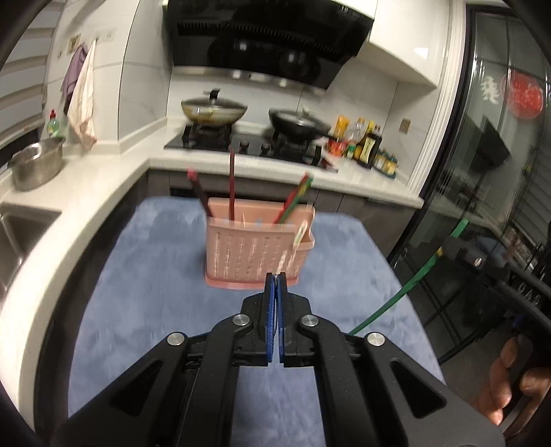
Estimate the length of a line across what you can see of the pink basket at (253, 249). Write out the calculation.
True size ≈ 17.6 cm
Opposite edges: (206, 242), (311, 249)
Size in pixels = √((311 - 206)² + (249 - 242)²) = 105 px
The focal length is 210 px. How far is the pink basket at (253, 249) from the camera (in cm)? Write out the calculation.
Depth = focal length × true size / size in pixels = 210 × 17.6 / 105 = 35.2 cm
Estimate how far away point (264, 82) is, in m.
0.980
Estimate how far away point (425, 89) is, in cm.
84.2
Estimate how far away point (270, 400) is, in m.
0.222
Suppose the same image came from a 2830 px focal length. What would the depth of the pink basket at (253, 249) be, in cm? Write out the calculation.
Depth = focal length × true size / size in pixels = 2830 × 17.6 / 105 = 474.4 cm
